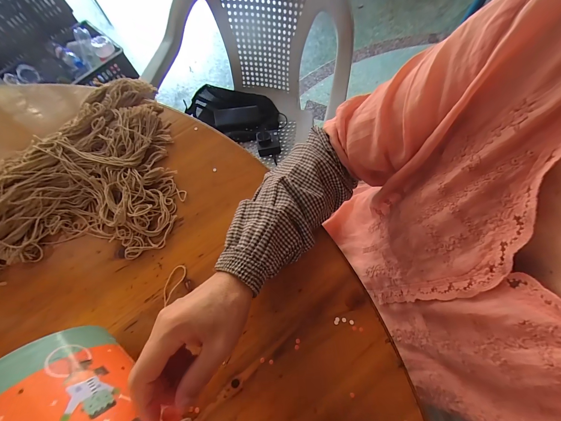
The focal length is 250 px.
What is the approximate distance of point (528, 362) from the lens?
0.651 ft

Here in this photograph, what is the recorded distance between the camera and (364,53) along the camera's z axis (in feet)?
4.883

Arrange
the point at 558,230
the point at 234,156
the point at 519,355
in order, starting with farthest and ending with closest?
the point at 234,156
the point at 519,355
the point at 558,230

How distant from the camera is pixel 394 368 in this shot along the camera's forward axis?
29.0 centimetres

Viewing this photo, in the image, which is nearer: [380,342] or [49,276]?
[380,342]

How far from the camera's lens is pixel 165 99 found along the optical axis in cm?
142.2

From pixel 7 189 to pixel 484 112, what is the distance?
55.9 centimetres

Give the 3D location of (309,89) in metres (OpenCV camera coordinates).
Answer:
(0.165, -0.676, 1.417)

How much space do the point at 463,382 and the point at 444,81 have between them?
0.310 metres

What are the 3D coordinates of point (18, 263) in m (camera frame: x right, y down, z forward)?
(-0.360, 0.073, 0.349)

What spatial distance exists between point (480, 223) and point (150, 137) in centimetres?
44.2

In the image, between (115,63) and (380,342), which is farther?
(115,63)

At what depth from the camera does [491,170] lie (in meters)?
0.204

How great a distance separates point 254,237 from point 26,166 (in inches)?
14.16

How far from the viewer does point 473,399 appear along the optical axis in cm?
26.2

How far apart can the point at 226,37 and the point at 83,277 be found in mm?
736

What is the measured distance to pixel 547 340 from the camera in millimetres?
189

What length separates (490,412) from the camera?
243 mm

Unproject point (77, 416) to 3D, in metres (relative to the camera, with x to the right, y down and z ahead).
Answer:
(-0.149, 0.151, 0.186)

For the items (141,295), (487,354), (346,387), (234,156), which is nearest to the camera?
(487,354)

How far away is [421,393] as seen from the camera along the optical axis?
1.106ft

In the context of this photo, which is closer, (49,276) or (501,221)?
(501,221)

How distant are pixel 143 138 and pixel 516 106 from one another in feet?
1.441
